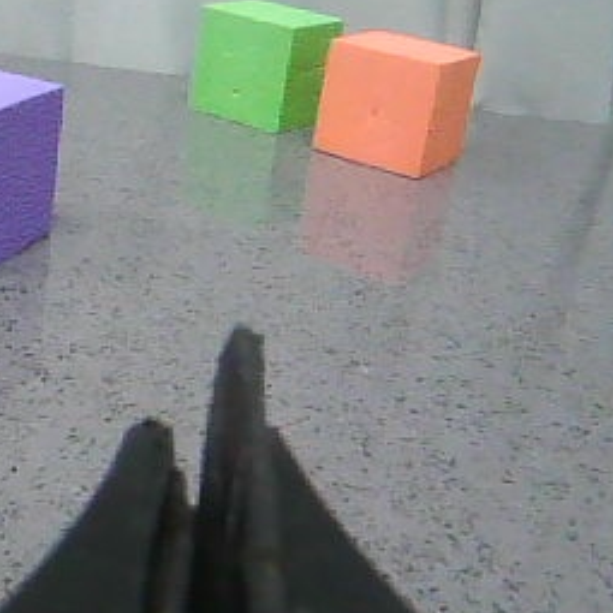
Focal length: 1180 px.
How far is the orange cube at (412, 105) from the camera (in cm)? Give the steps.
True size ≈ 8.1 cm
Opposite edges: (322, 88), (468, 117)
Size in pixels = √((468 - 322)² + (117 - 88)²) = 149 px
Distance from the camera = focal length · true size / size in pixels = 1180 · 8.1 / 149 = 64.1 cm
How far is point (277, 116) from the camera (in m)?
0.649
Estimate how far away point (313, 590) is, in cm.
8.5
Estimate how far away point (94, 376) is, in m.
0.358
